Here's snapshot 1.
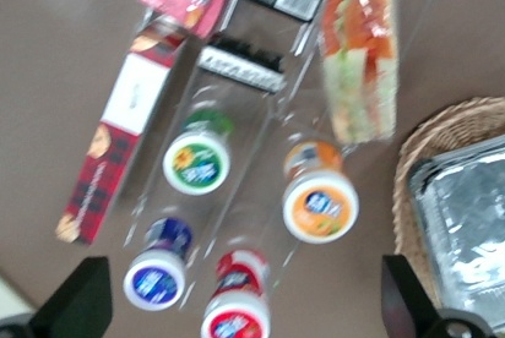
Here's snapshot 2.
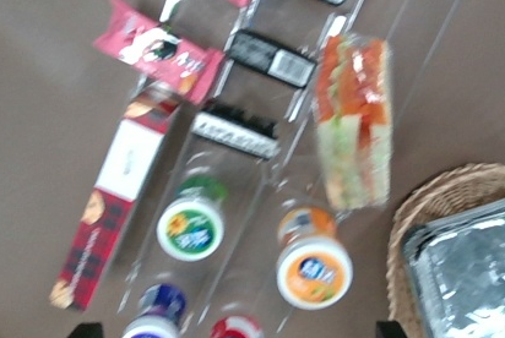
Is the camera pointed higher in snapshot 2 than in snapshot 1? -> yes
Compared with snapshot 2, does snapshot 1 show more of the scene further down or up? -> down
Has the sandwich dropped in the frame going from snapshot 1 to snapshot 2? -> yes
